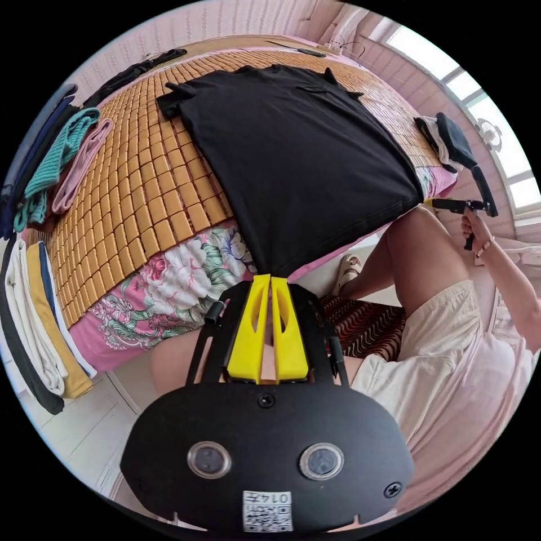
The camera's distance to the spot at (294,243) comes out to 21.9 cm.
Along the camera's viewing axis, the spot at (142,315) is 18.1 cm out.
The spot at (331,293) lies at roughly 77.8 cm from the camera.
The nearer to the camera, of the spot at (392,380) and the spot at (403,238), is the spot at (392,380).
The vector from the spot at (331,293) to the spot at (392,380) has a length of 63.4 cm.
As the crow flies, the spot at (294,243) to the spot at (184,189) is 18.1 cm.
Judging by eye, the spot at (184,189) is 19.1 cm from the camera.
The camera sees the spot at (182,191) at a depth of 19.0 cm.
